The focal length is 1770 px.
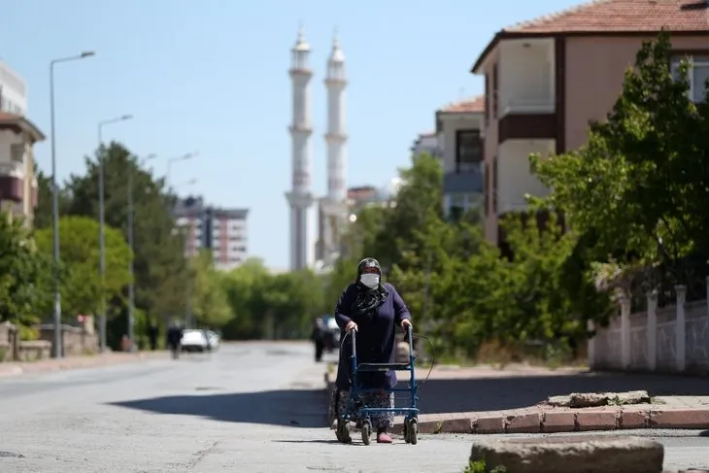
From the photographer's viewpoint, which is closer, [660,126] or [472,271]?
[660,126]

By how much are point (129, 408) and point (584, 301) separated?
1462 centimetres

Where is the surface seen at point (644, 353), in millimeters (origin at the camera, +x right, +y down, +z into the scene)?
(5523, 2220, 33688)

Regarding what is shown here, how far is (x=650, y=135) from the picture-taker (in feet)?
98.3

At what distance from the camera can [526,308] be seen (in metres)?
48.2

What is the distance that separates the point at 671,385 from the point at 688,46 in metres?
24.4

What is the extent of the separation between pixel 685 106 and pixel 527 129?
75.6ft

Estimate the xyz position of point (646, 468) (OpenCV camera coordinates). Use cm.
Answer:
(181, 144, 1095)

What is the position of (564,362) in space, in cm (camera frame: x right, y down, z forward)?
(554, 332, 4656)

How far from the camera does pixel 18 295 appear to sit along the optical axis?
54938 mm

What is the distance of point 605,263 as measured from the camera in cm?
3831

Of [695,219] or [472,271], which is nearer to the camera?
[695,219]

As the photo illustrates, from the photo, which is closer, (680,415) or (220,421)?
(680,415)

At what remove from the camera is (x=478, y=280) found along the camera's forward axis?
5025cm

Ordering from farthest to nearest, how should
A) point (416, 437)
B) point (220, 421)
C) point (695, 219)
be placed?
point (695, 219)
point (220, 421)
point (416, 437)

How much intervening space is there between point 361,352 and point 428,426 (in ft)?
7.31

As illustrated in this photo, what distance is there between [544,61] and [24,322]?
19.0 m

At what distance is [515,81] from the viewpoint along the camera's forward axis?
180ft

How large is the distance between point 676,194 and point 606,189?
10.3 ft

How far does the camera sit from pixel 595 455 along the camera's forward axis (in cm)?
1097

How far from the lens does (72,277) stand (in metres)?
64.8

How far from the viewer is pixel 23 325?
2443 inches

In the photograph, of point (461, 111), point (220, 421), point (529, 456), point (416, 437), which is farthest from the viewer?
point (461, 111)
